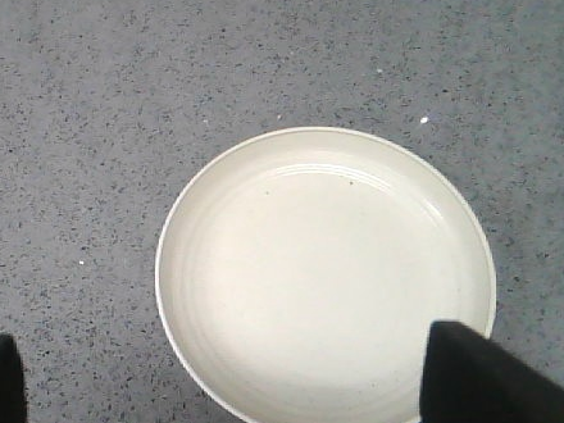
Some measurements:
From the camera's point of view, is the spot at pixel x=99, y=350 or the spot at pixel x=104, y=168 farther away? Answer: The spot at pixel x=104, y=168.
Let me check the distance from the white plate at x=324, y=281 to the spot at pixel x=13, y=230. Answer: 20.5cm.
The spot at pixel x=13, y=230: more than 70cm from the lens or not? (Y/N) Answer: N.
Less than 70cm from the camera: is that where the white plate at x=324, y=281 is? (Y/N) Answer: Y.
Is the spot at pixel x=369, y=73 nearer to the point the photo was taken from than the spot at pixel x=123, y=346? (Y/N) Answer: N.
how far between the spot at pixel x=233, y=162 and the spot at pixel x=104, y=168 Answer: 9.4cm.
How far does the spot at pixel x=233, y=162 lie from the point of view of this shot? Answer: 40.6cm.
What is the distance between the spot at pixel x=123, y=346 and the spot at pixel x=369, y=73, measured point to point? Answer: 25.9cm.
